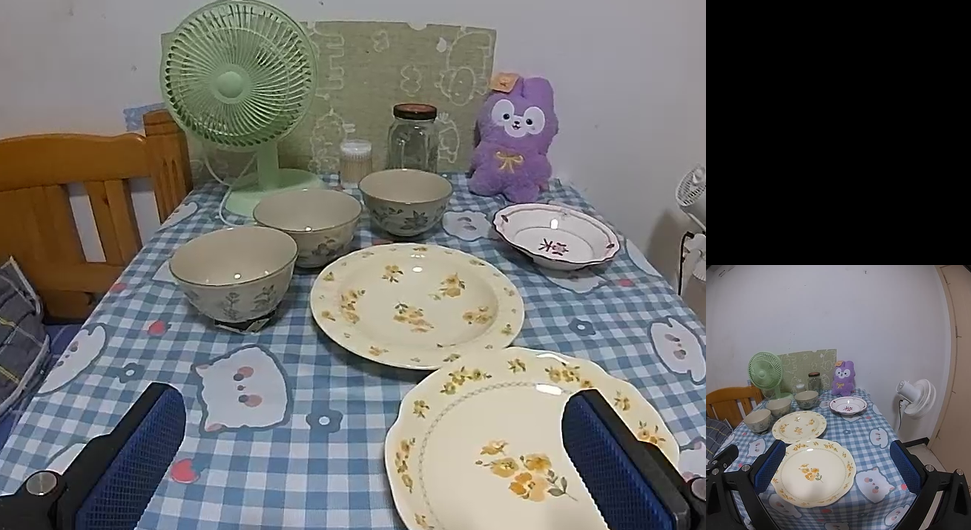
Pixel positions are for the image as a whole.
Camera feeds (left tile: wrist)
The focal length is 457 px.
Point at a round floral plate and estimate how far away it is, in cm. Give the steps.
Position in the image: (416, 306)
Opposite edges: (311, 307), (523, 307)
Size in the image = 523 - 311 = 212 px
Real size: about 20.3 cm
Depth = focal length * real size / size in the image = 457 * 20.3 / 212 = 43.8 cm
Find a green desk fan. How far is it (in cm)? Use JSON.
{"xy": [240, 86], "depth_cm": 53.1}
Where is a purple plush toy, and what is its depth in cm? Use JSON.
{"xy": [512, 137], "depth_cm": 69.8}
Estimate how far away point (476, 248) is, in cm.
58.6
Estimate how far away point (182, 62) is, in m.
0.521
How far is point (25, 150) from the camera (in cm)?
73.3
